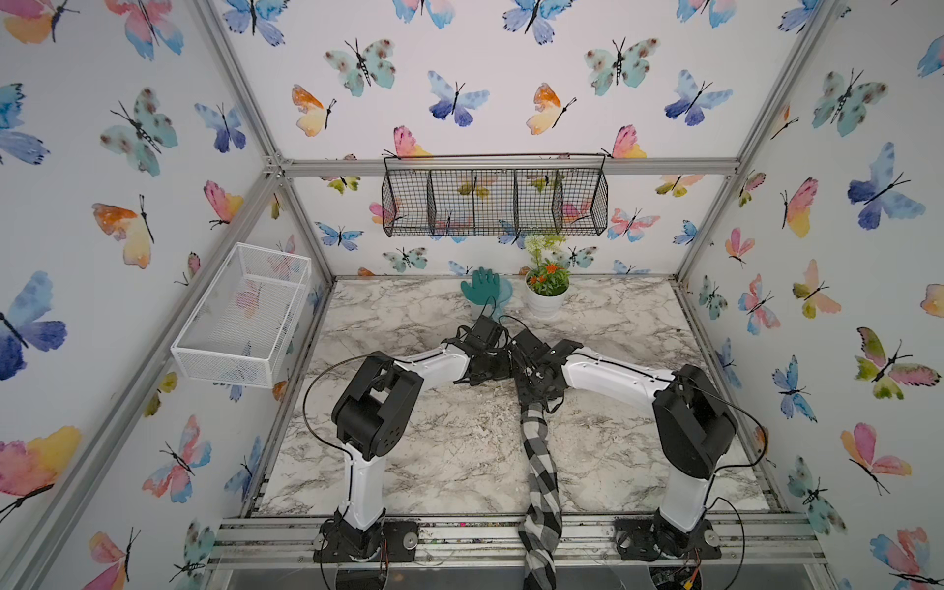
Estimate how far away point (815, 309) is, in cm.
75.6
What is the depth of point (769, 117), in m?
0.847
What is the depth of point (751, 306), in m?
0.949
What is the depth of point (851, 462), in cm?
67.7
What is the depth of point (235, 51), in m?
0.770
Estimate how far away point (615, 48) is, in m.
0.777
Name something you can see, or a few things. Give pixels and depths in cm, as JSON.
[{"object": "potted plant white pot", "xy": [546, 286], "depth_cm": 102.5}]
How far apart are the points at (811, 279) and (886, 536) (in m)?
0.466
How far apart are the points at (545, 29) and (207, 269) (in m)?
0.815
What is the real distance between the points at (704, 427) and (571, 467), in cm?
41.6
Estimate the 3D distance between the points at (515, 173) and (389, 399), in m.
0.672
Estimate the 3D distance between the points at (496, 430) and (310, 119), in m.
0.867
